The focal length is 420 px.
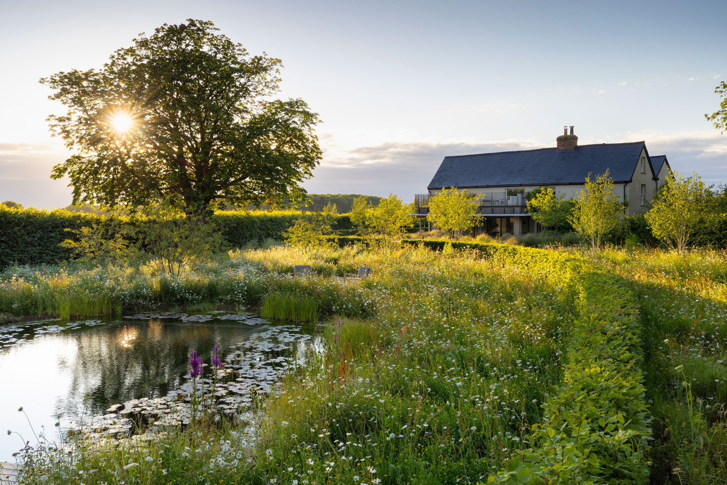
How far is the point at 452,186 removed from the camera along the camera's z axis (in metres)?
35.6

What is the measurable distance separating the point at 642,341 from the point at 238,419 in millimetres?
4769

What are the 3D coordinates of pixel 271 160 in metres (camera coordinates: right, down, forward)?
(-4.59, -4.09, 21.02)

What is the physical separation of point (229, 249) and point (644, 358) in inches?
817

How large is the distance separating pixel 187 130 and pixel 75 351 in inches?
608

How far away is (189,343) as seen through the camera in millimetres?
8609

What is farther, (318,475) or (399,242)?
(399,242)

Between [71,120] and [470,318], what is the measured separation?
21.4 meters

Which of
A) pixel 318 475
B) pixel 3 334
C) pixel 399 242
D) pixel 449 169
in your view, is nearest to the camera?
pixel 318 475

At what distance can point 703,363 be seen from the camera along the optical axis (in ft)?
16.4

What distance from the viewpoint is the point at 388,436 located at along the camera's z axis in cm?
360

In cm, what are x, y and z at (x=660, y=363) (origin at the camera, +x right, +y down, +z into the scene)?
(378, 153, 536)

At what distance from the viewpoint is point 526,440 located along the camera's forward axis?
10.5ft

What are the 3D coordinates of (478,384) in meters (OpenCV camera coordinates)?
(1.19, 1.47, 4.36)

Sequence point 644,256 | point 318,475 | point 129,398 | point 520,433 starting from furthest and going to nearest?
point 644,256, point 129,398, point 520,433, point 318,475

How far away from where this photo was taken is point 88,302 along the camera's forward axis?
11328 mm

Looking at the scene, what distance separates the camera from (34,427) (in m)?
5.03

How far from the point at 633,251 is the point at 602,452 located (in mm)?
16835

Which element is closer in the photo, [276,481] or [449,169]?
[276,481]

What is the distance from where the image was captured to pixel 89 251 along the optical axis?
56.1ft

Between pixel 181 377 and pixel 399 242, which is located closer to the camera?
pixel 181 377

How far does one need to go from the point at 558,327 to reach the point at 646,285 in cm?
502

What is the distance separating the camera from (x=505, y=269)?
452 inches
